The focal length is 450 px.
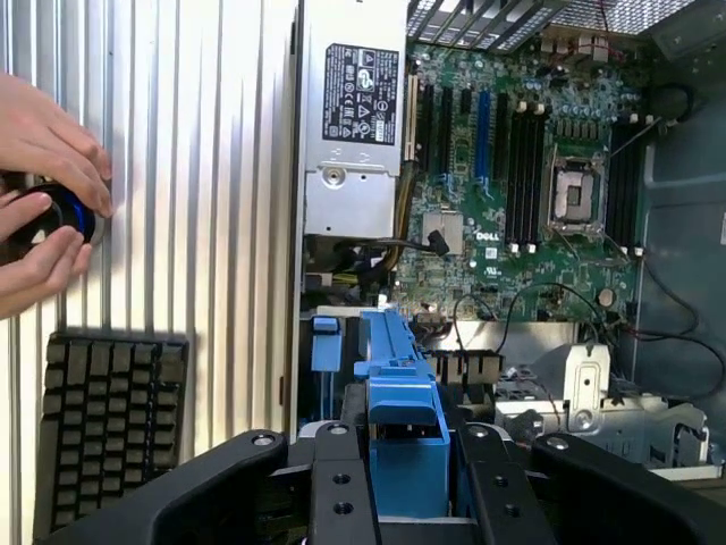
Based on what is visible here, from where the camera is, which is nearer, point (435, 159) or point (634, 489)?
point (634, 489)

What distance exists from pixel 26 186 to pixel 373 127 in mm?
356

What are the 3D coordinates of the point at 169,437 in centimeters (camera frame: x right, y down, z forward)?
(-18.9, 15.7, 43.4)

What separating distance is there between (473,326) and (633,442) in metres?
0.196

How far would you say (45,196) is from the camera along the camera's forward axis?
37.6cm

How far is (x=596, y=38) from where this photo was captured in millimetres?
464

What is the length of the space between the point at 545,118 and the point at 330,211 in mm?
308

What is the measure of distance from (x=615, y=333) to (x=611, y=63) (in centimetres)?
31.3

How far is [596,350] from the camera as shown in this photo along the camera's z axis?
433 mm

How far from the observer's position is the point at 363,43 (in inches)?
11.99

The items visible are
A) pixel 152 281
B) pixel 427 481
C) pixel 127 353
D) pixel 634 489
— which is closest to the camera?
pixel 634 489

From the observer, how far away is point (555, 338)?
1.730ft

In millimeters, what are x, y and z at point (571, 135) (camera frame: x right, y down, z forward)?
(234, -159, 496)

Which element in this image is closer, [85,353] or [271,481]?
[271,481]

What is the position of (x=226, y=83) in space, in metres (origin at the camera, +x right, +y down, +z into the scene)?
(-0.140, -0.199, 0.455)

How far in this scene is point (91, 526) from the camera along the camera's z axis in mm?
73

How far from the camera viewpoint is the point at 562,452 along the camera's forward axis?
0.098 meters

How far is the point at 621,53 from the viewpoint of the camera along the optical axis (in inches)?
19.46

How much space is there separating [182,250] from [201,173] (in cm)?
8.2

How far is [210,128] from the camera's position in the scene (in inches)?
17.93

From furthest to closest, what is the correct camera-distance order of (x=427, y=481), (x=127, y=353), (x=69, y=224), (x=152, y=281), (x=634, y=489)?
1. (x=152, y=281)
2. (x=127, y=353)
3. (x=69, y=224)
4. (x=427, y=481)
5. (x=634, y=489)

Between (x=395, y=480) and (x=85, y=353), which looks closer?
(x=395, y=480)

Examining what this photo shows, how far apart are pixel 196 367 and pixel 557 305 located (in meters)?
0.407
